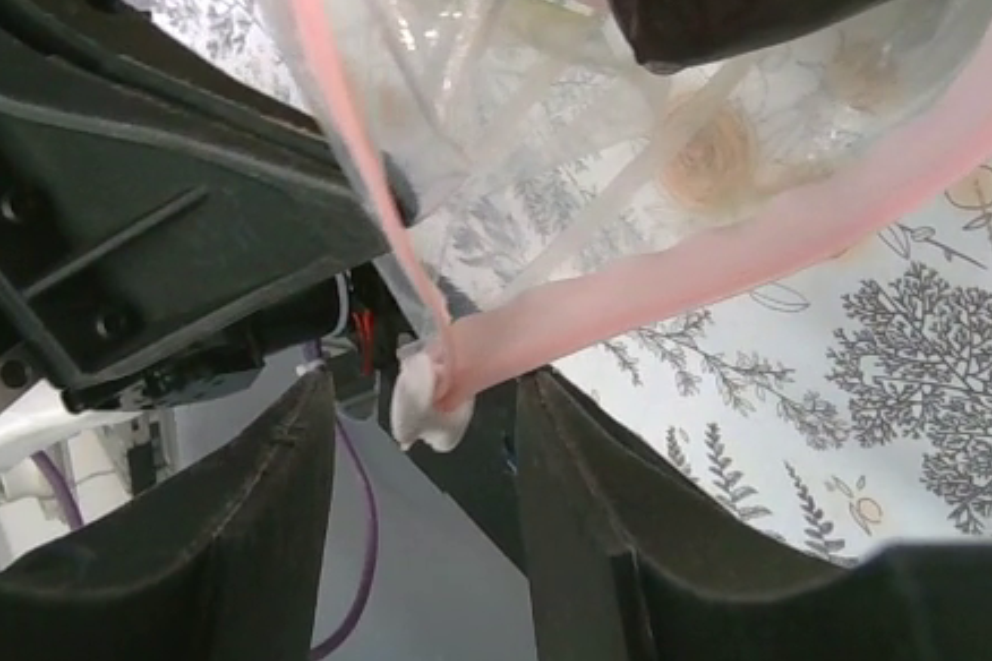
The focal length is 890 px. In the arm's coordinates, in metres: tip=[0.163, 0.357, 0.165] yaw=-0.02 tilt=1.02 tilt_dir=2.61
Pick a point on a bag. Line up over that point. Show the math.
Bag: at (585, 198)
Going straight down, the gripper lands at: (905, 210)
Gap right in the image ~ -0.111 m
Gap up in the image ~ -0.029 m
Image right, in the arm's axes = (cos(yaw), sin(yaw)) = (cos(-0.02), sin(-0.02)) = (1.000, -0.020)
Image up, in the arm's axes = (-sin(yaw), cos(yaw)) = (0.020, 1.000)
Move = gap right * image right + gap up * image up = -0.111 * (1.000, -0.020) + (-0.029) * (0.020, 1.000) = (-0.112, -0.027) m
Goal = tip + move = (0.163, 0.357) + (-0.112, -0.027) = (0.051, 0.330) m
Distance to move = sqrt((-0.112)**2 + (-0.027)**2) = 0.115 m
Lined up before the move (within 0.02 m)? 0.115 >= 0.02, so no
